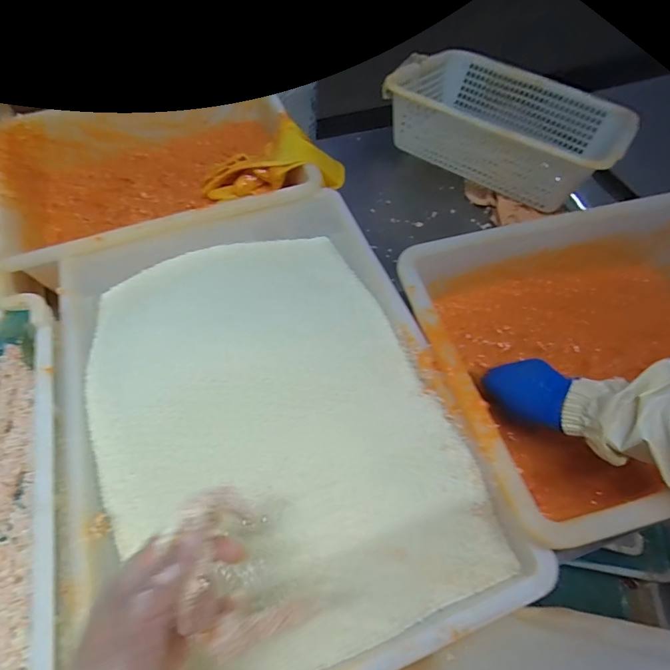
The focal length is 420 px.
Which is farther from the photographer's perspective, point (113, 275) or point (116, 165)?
point (116, 165)

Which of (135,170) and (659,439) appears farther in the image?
(135,170)

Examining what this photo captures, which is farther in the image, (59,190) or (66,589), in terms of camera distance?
(59,190)

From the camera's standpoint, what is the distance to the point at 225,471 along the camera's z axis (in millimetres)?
469

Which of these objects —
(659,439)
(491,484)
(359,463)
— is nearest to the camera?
(659,439)

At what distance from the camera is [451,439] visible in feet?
1.54

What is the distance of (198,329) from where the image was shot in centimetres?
55.4

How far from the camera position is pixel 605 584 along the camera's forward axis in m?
1.10

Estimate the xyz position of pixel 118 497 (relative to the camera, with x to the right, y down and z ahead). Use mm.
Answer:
(-236, 177, 458)

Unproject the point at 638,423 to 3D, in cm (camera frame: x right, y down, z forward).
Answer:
(27.0, 7.9, 37.4)

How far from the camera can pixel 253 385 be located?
48.5cm

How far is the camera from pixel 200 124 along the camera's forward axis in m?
0.87

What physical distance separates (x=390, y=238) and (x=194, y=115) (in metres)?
0.47

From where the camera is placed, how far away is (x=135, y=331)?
577 mm

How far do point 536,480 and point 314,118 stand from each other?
1.76 meters

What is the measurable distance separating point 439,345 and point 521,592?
10.01 inches

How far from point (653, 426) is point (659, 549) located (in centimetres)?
106.6

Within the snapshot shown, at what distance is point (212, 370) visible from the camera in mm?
486

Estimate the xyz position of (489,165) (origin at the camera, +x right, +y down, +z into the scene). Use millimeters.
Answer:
(293, -320, 794)

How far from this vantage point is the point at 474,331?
0.63 metres

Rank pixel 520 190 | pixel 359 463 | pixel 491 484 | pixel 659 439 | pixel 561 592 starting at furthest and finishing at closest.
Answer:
pixel 561 592 > pixel 520 190 > pixel 359 463 > pixel 491 484 > pixel 659 439

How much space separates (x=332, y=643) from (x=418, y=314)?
0.36 m

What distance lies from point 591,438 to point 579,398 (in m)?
0.04
